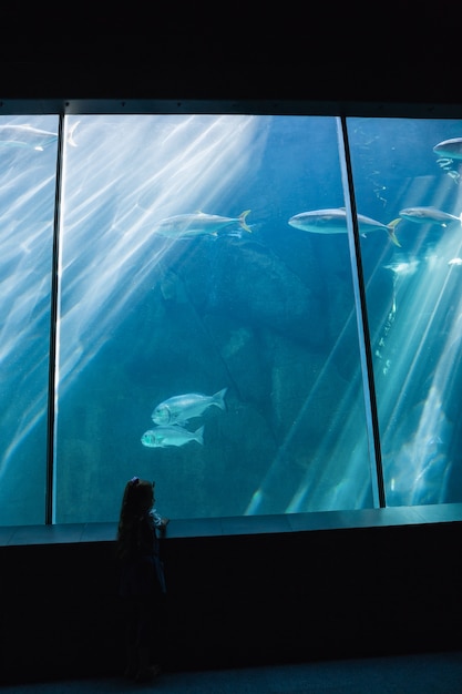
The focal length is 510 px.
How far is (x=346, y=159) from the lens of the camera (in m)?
3.75

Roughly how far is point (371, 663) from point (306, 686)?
39 centimetres

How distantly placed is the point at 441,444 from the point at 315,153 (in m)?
10.7

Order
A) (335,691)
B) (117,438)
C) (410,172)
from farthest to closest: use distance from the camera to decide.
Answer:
(410,172), (117,438), (335,691)

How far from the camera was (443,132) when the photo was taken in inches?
595

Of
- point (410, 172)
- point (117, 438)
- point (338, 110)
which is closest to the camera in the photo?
point (338, 110)

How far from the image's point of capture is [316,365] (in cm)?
1459

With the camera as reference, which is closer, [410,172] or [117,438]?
[117,438]

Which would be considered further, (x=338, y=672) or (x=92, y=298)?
(x=92, y=298)

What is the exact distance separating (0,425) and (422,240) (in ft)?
51.5

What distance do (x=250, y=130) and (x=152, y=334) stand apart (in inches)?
299

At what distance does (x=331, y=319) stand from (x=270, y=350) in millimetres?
2890

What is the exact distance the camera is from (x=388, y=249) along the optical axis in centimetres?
1705

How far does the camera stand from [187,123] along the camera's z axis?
1705 centimetres

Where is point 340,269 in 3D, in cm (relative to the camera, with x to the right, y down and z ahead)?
(354, -248, 1655)

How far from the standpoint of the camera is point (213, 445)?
683 inches

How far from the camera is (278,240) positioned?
1909 centimetres

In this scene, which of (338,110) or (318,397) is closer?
(338,110)

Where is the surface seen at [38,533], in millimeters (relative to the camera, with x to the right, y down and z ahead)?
(-971, 941, 2586)

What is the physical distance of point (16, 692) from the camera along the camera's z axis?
223cm

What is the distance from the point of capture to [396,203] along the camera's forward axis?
59.8ft

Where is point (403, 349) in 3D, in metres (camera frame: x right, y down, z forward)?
(5.80, 0.09, 17.22)

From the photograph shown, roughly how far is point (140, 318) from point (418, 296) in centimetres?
906
